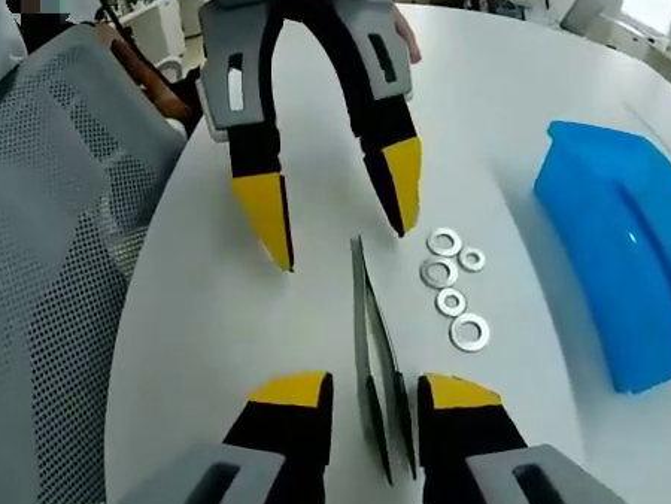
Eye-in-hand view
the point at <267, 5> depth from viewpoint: 104 millimeters
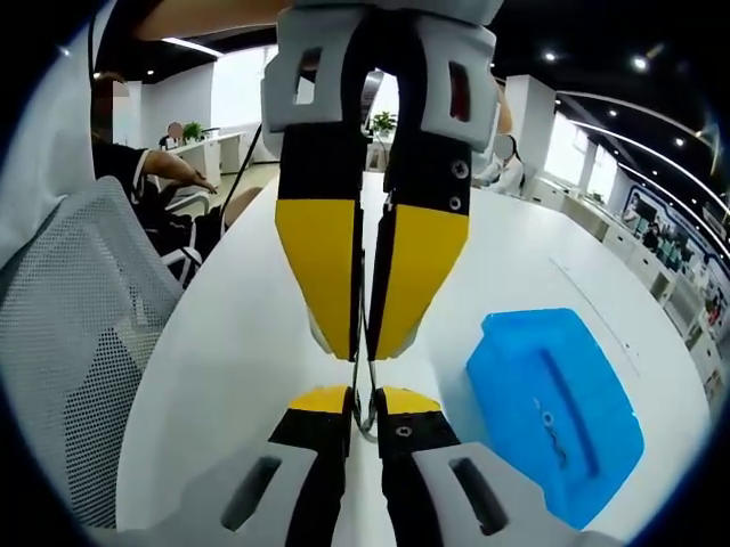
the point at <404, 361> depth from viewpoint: 177 millimeters
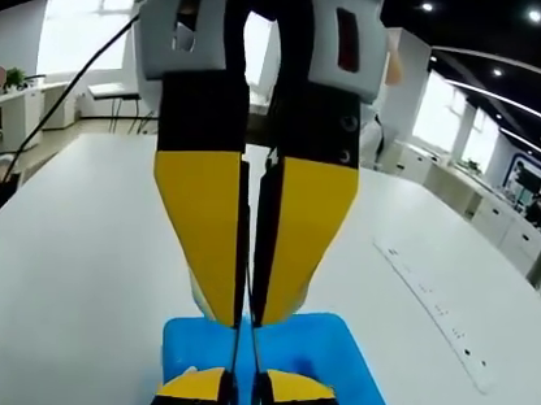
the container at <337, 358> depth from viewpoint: 162 millimeters
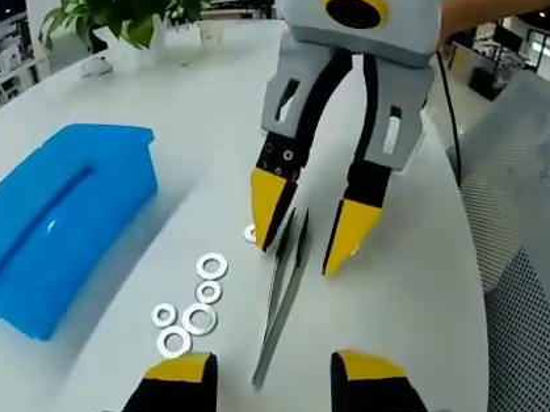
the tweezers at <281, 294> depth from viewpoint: 151 millimeters
